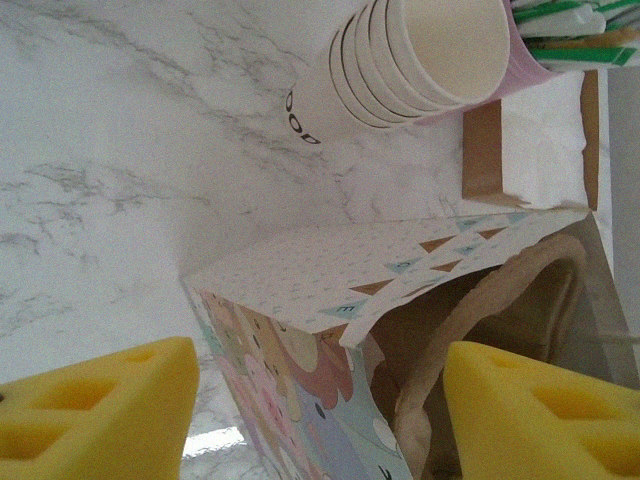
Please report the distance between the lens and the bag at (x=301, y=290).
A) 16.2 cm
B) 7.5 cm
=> A
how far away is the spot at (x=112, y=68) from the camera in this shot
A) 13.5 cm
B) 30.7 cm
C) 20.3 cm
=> B
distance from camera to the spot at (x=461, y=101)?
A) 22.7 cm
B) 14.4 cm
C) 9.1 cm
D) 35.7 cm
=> A
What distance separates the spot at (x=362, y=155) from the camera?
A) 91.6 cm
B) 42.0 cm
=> B
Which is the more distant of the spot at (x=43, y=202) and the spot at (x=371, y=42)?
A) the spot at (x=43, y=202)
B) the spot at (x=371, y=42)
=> A
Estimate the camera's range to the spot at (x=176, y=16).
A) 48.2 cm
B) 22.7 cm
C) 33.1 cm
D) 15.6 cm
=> C
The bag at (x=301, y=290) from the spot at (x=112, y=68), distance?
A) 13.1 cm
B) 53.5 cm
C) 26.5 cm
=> C
